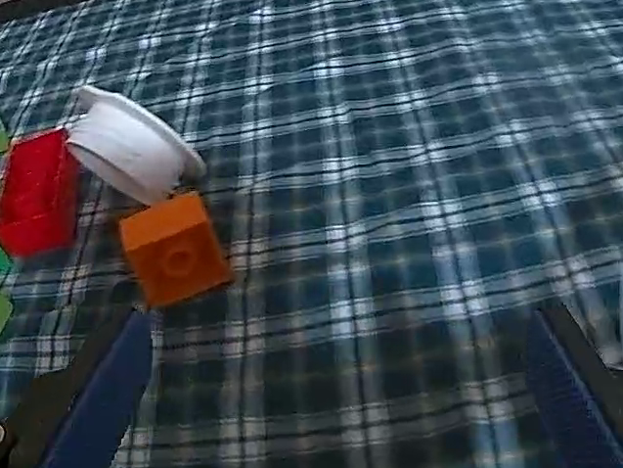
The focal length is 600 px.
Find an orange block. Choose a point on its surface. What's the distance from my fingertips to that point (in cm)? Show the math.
Where the fingertips would meet: at (345, 315), depth: about 12.9 cm
Orange block: at (170, 241), depth: about 20.0 cm
Ahead = object depth - fingertip depth = 20.0 - 12.9 = 7.1 cm
Right of the fingertips: about -5.9 cm
Down from the fingertips: about -0.5 cm
Distance = sqrt(ahead^2 + right^2 + down^2) = sqrt(7.1^2 + (-5.9)^2 + (-0.5)^2) = 9.2 cm
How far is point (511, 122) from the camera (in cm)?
26.3
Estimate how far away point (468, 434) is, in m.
0.161
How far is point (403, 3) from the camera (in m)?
0.367
